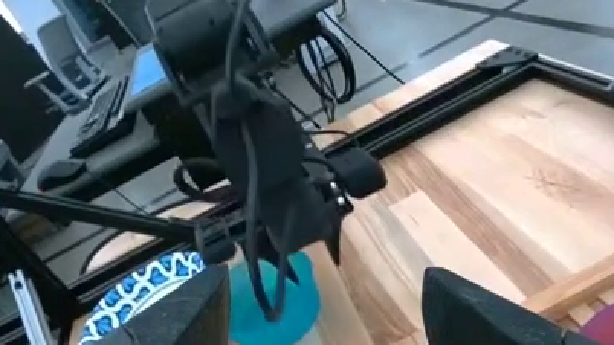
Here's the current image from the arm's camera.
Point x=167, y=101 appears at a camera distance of 97.5 centimeters.
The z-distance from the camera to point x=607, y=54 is 248.3 centimeters.
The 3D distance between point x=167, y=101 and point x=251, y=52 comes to 64.4 centimeters.
